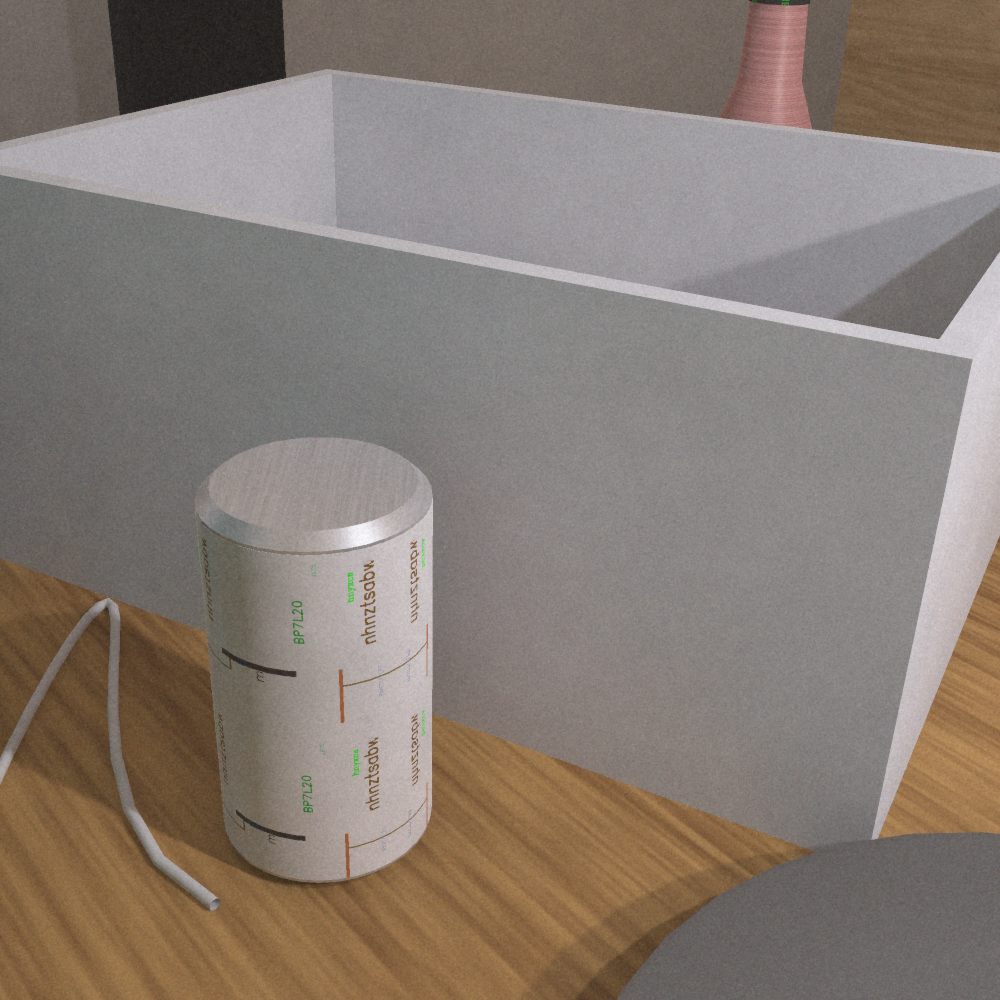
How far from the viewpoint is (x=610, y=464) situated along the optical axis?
38.5cm

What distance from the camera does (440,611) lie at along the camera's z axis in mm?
442

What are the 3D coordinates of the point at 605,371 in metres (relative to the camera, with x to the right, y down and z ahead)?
(0.031, -0.037, 0.373)

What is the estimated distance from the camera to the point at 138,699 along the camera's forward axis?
46.7 cm

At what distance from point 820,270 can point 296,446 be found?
0.308 m

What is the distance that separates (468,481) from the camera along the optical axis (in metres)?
0.414

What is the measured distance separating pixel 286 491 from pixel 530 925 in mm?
146

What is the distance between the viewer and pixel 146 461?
19.05 inches

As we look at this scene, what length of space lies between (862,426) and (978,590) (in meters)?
0.244

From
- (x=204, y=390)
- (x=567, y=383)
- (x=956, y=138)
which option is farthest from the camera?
(x=956, y=138)

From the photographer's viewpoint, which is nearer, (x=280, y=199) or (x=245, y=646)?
(x=245, y=646)

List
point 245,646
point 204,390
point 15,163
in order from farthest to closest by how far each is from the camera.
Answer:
1. point 15,163
2. point 204,390
3. point 245,646

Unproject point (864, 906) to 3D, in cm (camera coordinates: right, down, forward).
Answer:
(10.3, 11.5, 36.3)

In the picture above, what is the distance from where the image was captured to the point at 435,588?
43.9 centimetres

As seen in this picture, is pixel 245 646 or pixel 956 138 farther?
pixel 956 138

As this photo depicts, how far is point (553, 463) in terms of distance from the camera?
39.5cm

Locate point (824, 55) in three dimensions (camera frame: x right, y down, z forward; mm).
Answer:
(945, -1294, 3725)

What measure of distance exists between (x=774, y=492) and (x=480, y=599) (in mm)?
115

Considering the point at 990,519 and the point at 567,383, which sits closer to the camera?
the point at 567,383

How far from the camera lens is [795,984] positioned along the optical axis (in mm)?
343

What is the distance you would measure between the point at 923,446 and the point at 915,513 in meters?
0.020

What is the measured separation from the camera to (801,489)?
0.358 meters

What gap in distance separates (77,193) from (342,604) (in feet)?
0.660
